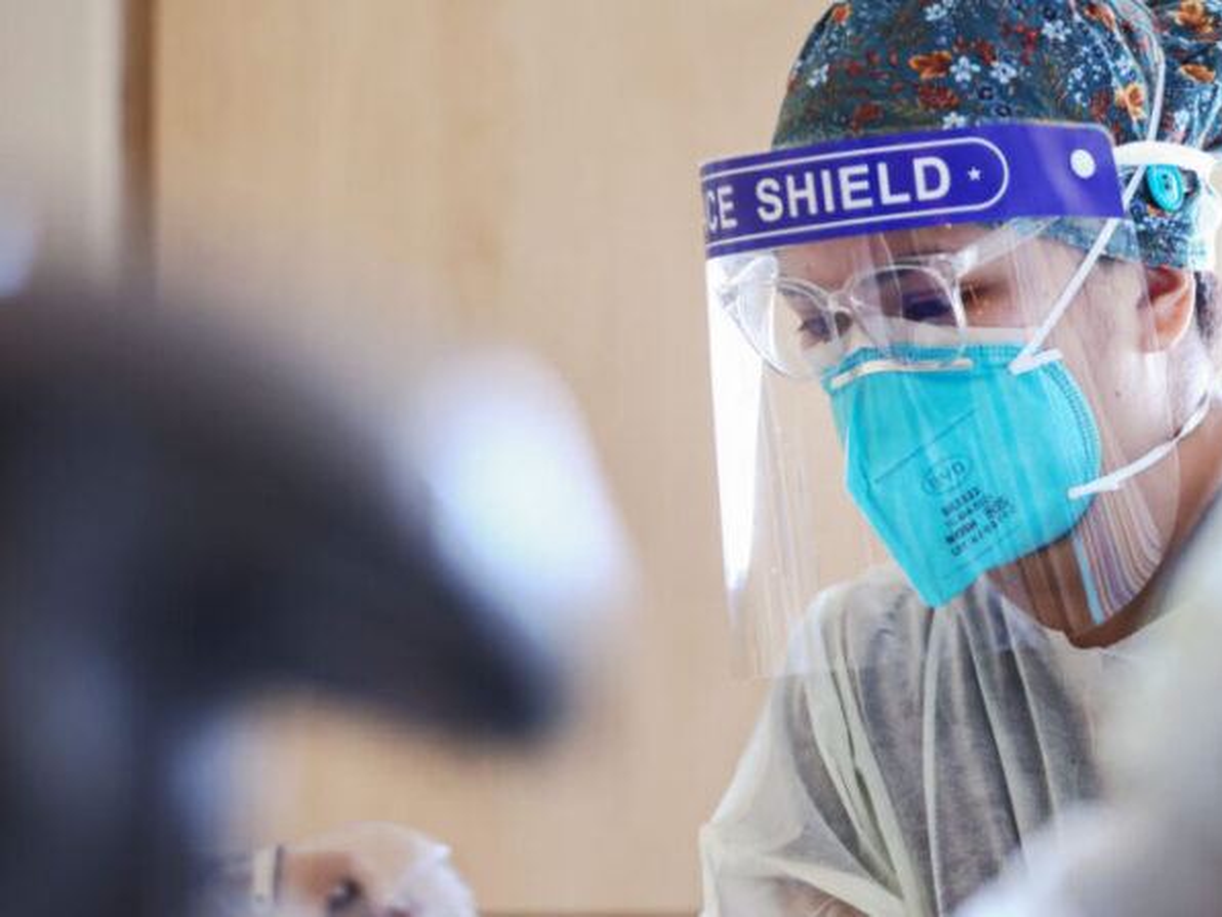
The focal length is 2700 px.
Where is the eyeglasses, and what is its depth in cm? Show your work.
Position in the image: (866, 306)
Opposite edges: (743, 327), (1038, 232)
Size in the image = √((1038 − 743)² + (327 − 232)²) = 310 px
Real size ≈ 12.8 cm
Distance = focal length × real size ÷ size in the image = 2700 × 12.8 ÷ 310 = 111.5 cm
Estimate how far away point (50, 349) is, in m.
0.593
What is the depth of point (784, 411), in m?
1.142
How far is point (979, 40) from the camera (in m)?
1.099
